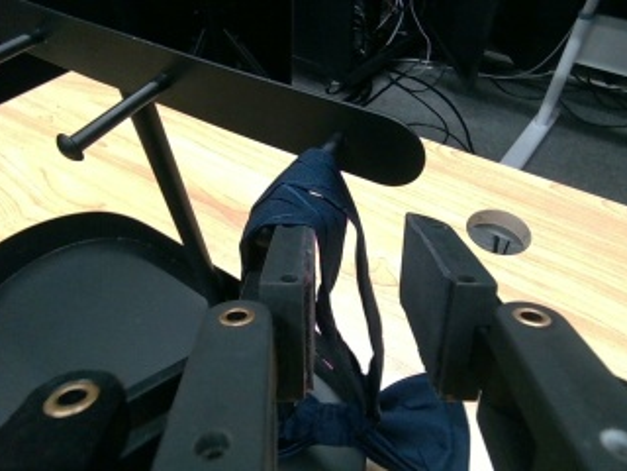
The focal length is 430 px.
1. Locate the black metal rack with one point.
204,93
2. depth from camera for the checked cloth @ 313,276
I can't find the checked cloth in this picture.
